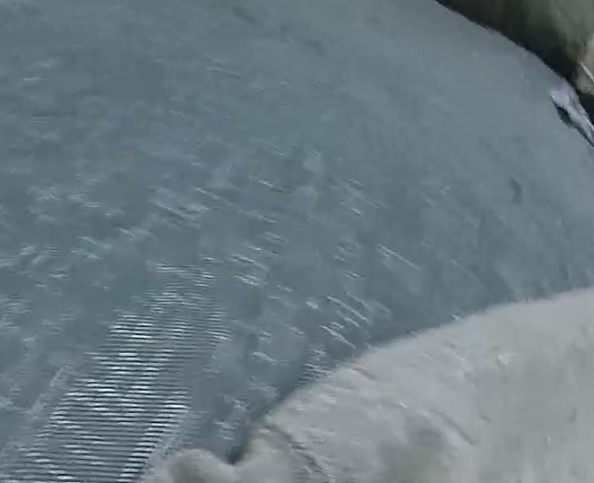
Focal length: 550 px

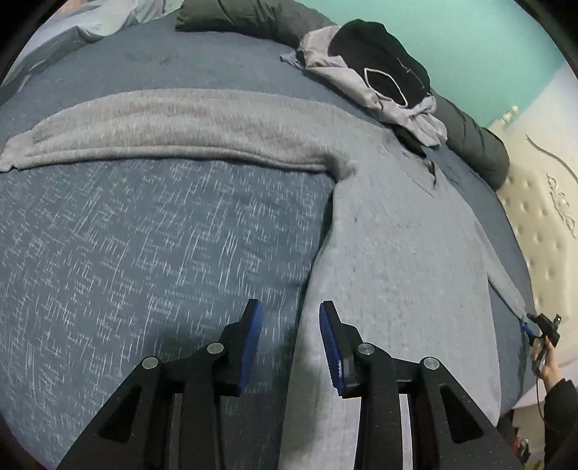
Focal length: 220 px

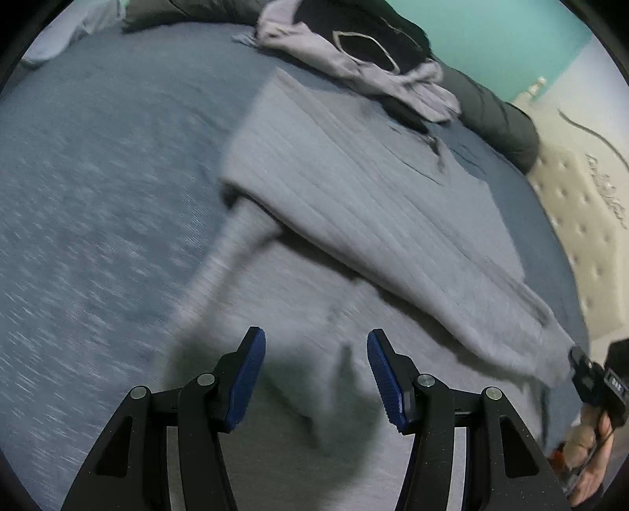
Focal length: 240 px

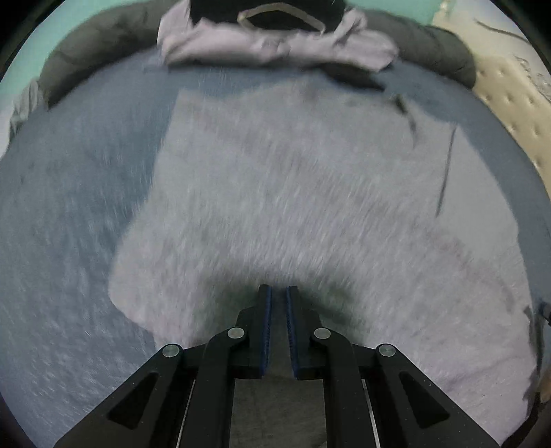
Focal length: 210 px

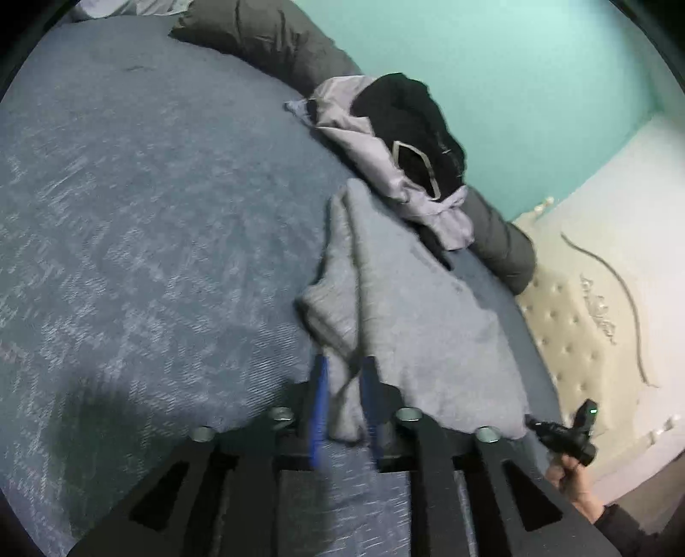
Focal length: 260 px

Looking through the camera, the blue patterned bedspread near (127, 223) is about 10.3 centimetres away.
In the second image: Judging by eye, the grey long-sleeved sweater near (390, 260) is 23.9 centimetres from the camera.
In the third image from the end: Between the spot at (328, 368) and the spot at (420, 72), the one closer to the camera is the spot at (328, 368).
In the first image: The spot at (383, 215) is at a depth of 23.8 centimetres.
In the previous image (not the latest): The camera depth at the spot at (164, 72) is 25.0 centimetres.
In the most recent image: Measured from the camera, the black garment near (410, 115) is 47.4 centimetres away.
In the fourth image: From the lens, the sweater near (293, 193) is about 14.1 centimetres away.
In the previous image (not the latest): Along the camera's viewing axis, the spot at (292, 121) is 17.8 centimetres out.
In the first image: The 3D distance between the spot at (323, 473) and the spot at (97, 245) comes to 10.0 centimetres.
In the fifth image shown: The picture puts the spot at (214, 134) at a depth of 20.6 centimetres.
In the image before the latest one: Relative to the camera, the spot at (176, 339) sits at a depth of 10.3 centimetres.
